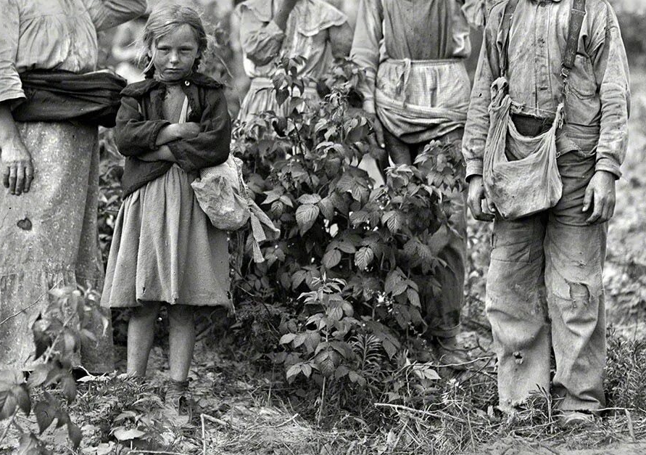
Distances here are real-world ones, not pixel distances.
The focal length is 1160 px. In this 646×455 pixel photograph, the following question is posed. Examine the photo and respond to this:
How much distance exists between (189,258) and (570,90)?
151 centimetres

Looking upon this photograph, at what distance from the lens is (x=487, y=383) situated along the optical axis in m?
4.81

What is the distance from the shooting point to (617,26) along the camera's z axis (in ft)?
14.1

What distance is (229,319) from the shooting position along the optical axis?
16.7ft

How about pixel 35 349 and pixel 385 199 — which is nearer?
pixel 35 349

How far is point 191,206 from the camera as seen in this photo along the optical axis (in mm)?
4211

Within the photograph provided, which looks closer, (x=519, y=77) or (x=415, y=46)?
(x=519, y=77)

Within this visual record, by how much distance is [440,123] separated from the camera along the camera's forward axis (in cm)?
497

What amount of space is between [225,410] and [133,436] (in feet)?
2.58

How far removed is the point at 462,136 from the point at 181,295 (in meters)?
1.38

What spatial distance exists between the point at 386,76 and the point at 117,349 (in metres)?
1.65

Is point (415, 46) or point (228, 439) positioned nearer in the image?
point (228, 439)

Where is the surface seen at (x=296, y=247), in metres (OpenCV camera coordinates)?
(-0.11, 0.08, 4.77)

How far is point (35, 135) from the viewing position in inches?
176

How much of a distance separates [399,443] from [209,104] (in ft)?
4.57

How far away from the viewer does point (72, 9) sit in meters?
4.50

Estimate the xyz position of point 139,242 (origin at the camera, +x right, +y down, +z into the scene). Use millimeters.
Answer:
(-664, 53, 4197)

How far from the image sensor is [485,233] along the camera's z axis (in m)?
7.41

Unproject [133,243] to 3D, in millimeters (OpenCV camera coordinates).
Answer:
(-690, 58, 4208)

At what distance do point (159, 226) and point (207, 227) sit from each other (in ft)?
0.59

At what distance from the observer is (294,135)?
15.8ft
